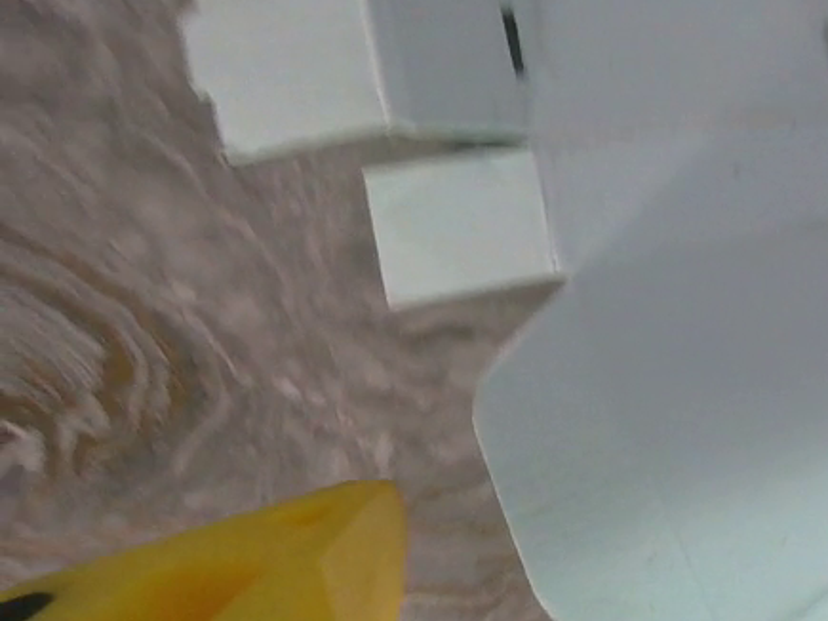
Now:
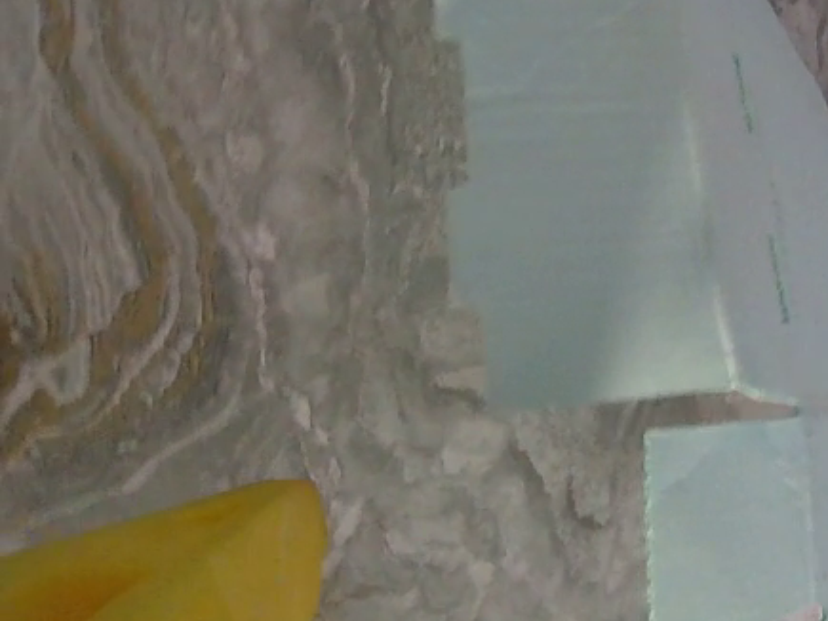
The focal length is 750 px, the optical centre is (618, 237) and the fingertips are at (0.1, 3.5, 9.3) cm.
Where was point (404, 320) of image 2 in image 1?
[345, 299]
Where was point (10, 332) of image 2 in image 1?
[39, 407]
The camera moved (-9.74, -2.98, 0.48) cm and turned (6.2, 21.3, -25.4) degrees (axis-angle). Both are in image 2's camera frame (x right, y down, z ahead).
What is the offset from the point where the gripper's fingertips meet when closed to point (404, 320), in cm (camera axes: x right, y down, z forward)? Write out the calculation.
In image 1: (345, 299)
Lens distortion: small
Corrected for the turn = (345, 299) rotated by (-6.2, -21.3, 25.4) degrees = (-55, 177)
Shift in x = -55 - 404 = -459 px
Pixels from centre = -55 - 618 = -673 px
Depth = (focal length * move right - pixels from centre * move ahead) / shift = (750 * (-9.74) - (-673) * 0.48) / (-459) = (-7305 - (-323.04)) / (-459) = -6981.96 / (-459) = 15.2 cm
Right of the camera = (x - centre x) * depth / focal length = (404 - 618) * 15.2 / 750 = -4.3 cm
Down from the camera = (y - centre y) * depth / focal length = (320 - 237) * 15.2 / 750 = 1.7 cm
From the fingertips = (right, down, depth) - fingertips = (-4.3, 1.7, 15.2) - (0.1, 3.5, 9.3) = (-4.4, -1.8, 5.9) cm
Between the fingers? no
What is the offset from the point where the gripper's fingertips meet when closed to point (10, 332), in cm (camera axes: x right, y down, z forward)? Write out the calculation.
In image 1: (39, 407)
Lens distortion: small
Corrected for the turn = (39, 407) rotated by (-6.2, -21.3, 25.4) degrees = (-698, 104)
Shift in x = -698 - 10 = -708 px
Pixels from centre = -698 - 618 = -1316 px
Depth = (focal length * move right - pixels from centre * move ahead) / shift = (750 * (-9.74) - (-1316) * 0.48) / (-708) = (-7305 - (-631.68)) / (-708) = -6673.32 / (-708) = 9.4 cm
Right of the camera: about -7.8 cm
Down from the camera: about 1.2 cm
From the fingertips = (right, down, depth) - fingertips = (-7.8, 1.2, 9.4) - (0.1, 3.5, 9.3) = (-7.9, -2.3, 0.1) cm
Between the fingers? no
